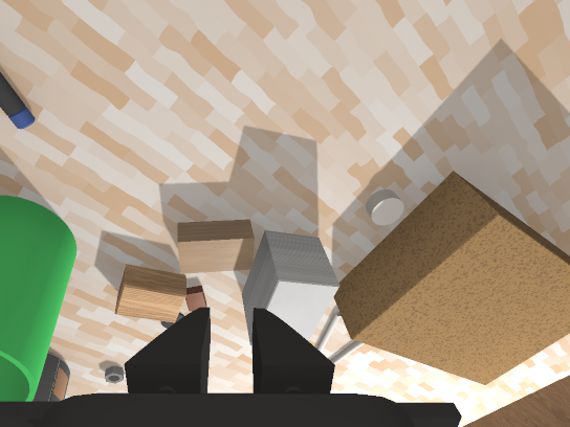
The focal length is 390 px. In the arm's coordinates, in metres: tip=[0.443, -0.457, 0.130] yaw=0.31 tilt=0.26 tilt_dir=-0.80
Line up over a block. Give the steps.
Block: pixel (215, 246)
Where the gripper would land: (210, 168)
Offset right in the picture: about 0.000 m
Offset up in the picture: about -0.048 m
Picture right, in the arm's axes = (cos(yaw), sin(yaw)) = (cos(0.31), sin(0.31)) = (0.952, 0.305)
Picture up, in the arm's axes = (-sin(yaw), cos(yaw)) = (-0.305, 0.952)
Move = offset right * picture right + offset up * picture up = 0.000 * (0.952, 0.305) + (-0.048) * (-0.305, 0.952) = (0.015, -0.046) m
Goal = tip + move = (0.443, -0.457) + (0.015, -0.046) = (0.458, -0.503) m
Distance to move = sqrt(0.015^2 + (-0.046)^2) = 0.048 m
Already lined up (within 0.02 m)? 0.048 >= 0.02, so no
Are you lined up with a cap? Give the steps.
Cap: pixel (385, 207)
Where the gripper would land: (210, 168)
Offset right in the picture: about 0.124 m
Offset up in the picture: about -0.029 m
Picture right, in the arm's axes = (cos(yaw), sin(yaw)) = (cos(0.31), sin(0.31)) = (0.952, 0.305)
Picture up, in the arm's axes = (-sin(yaw), cos(yaw)) = (-0.305, 0.952)
Move = offset right * picture right + offset up * picture up = 0.124 * (0.952, 0.305) + (-0.029) * (-0.305, 0.952) = (0.127, 0.010) m
Goal = tip + move = (0.443, -0.457) + (0.127, 0.010) = (0.570, -0.447) m
Distance to move = sqrt(0.127^2 + 0.010^2) = 0.127 m
Lined up (within 0.02 m)? 0.127 >= 0.02, so no
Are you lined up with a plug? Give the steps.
Plug: pixel (195, 297)
Where the gripper would land: (210, 168)
Offset right in the picture: about -0.015 m
Offset up in the picture: about -0.114 m
Picture right, in the arm's axes = (cos(yaw), sin(yaw)) = (cos(0.31), sin(0.31)) = (0.952, 0.305)
Picture up, in the arm's axes = (-sin(yaw), cos(yaw)) = (-0.305, 0.952)
Move = offset right * picture right + offset up * picture up = -0.015 * (0.952, 0.305) + (-0.114) * (-0.305, 0.952) = (0.020, -0.113) m
Goal = tip + move = (0.443, -0.457) + (0.020, -0.113) = (0.463, -0.570) m
Distance to move = sqrt(0.020^2 + (-0.113)^2) = 0.115 m
Lined up (within 0.02 m)? 0.115 >= 0.02, so no
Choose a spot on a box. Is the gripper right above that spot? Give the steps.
Box: pixel (290, 282)
Where the gripper would land: (210, 168)
Offset right in the picture: about 0.047 m
Offset up in the picture: about -0.055 m
Picture right, in the arm's axes = (cos(yaw), sin(yaw)) = (cos(0.31), sin(0.31)) = (0.952, 0.305)
Picture up, in the arm's axes = (-sin(yaw), cos(yaw)) = (-0.305, 0.952)
Move = offset right * picture right + offset up * picture up = 0.047 * (0.952, 0.305) + (-0.055) * (-0.305, 0.952) = (0.062, -0.038) m
Goal = tip + move = (0.443, -0.457) + (0.062, -0.038) = (0.505, -0.495) m
Distance to move = sqrt(0.062^2 + (-0.038)^2) = 0.073 m
Lined up (within 0.02 m)? 0.073 >= 0.02, so no
